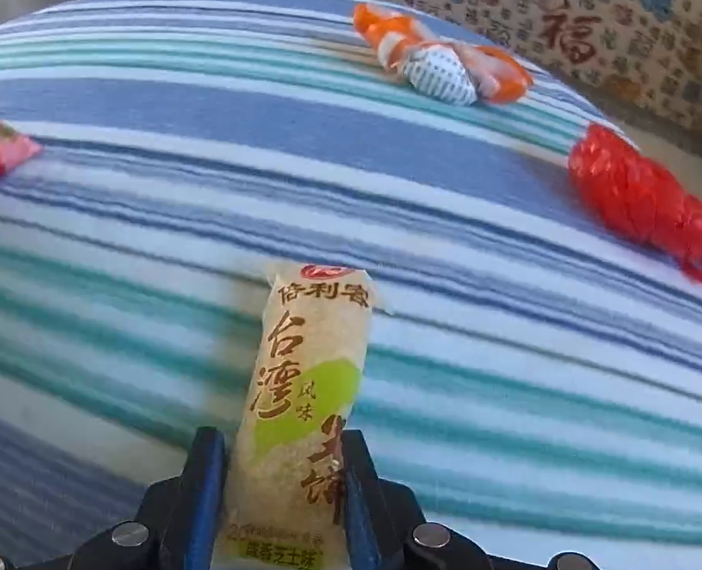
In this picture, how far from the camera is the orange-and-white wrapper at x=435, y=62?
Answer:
Looks like 0.238 m.
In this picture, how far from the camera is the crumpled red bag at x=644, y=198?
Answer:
Looks like 0.188 m.
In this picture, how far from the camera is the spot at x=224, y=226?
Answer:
Looks like 0.168 m.
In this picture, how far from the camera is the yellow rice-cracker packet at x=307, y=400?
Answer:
Looks like 0.109 m.
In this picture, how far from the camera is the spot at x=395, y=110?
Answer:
Looks like 0.236 m.
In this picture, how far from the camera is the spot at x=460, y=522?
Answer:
Looks like 0.115 m.
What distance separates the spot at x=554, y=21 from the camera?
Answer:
I'd estimate 0.752 m.
